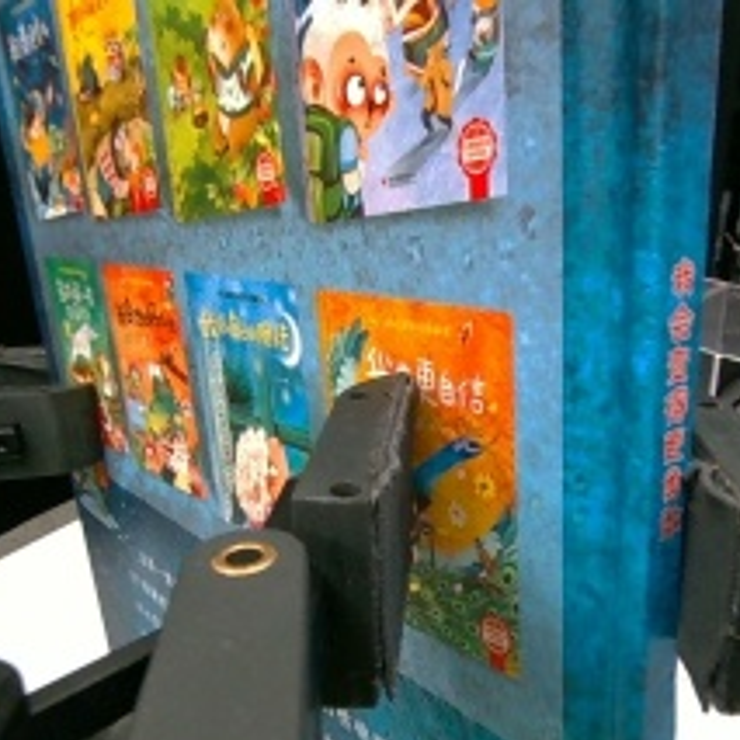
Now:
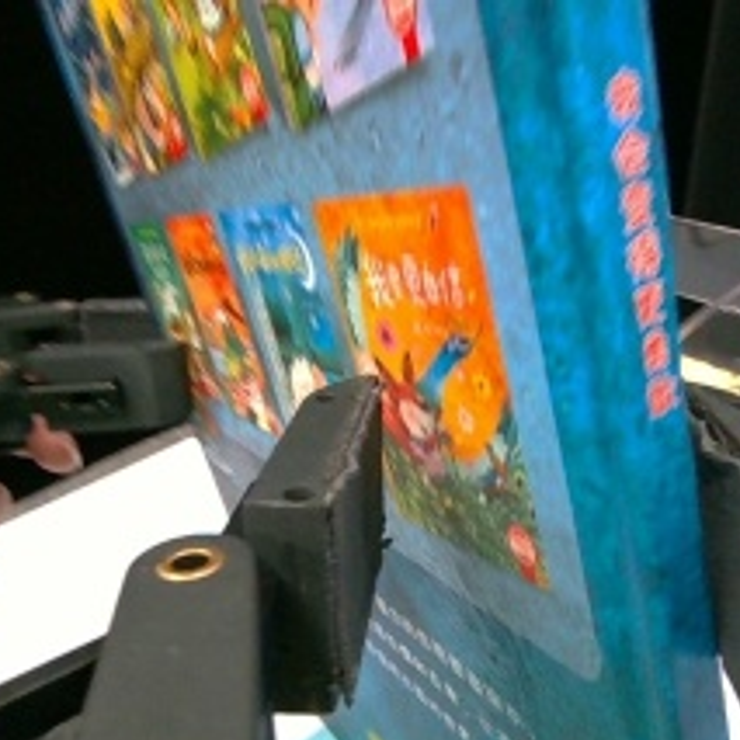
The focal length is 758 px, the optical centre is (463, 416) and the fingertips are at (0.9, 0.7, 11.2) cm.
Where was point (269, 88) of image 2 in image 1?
[291, 179]
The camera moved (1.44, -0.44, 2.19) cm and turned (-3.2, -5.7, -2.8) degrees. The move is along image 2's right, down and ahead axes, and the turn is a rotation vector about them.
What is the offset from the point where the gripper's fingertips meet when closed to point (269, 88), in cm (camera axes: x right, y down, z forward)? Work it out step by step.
In image 1: (291, 179)
Lens distortion: small
Corrected for the turn = (291, 179) rotated by (3.2, 5.7, 2.8) degrees = (379, 130)
Shift in x = 379 - 269 = 110 px
Pixels from centre = 379 - 463 = -84 px
Depth = (focal length * move right - pixels from centre * move ahead) / shift = (758 * 1.44 - (-84) * 2.19) / 110 = (1091.52 - (-183.96)) / 110 = 1275.48 / 110 = 11.6 cm
Right of the camera = (x - centre x) * depth / focal length = (269 - 463) * 11.6 / 758 = -3.0 cm
Down from the camera = (y - centre y) * depth / focal length = (88 - 416) * 11.6 / 758 = -5.0 cm
From the fingertips = (right, down, depth) - fingertips = (-3.0, -5.0, 11.6) - (0.9, 0.7, 11.2) = (-3.9, -5.7, 0.4) cm
Between the fingers? no
